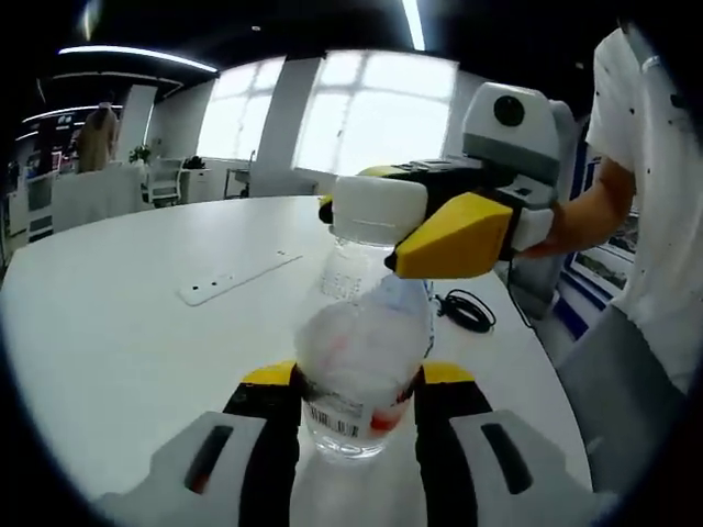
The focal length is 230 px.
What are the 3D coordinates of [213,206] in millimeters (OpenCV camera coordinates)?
(-555, -208, 748)

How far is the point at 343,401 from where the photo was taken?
0.267 feet

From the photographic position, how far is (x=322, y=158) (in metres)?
2.621

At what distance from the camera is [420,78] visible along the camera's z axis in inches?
77.95

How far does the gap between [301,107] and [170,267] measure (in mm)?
2965

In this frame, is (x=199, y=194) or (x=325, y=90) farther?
(x=199, y=194)

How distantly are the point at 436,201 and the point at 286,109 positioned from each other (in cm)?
328.5

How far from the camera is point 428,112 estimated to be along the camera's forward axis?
2.080 m

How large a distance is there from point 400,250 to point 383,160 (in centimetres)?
260.4

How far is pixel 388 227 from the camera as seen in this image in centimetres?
7.1

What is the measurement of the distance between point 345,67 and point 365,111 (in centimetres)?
77.8

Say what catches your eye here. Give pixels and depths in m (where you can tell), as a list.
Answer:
- black cable (468,311)
- flat white power strip (236,276): 0.356 m
- white table (121,331)
- white cap (371,198): 0.071 m
- clear plastic bottle (361,362)

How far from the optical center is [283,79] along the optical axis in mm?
2402

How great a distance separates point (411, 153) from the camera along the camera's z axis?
228.5cm

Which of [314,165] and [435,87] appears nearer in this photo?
[435,87]

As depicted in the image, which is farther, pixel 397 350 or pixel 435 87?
pixel 435 87

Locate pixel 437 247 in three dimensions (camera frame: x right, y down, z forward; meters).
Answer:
(0.024, -0.004, 0.068)

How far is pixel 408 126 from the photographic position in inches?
86.95
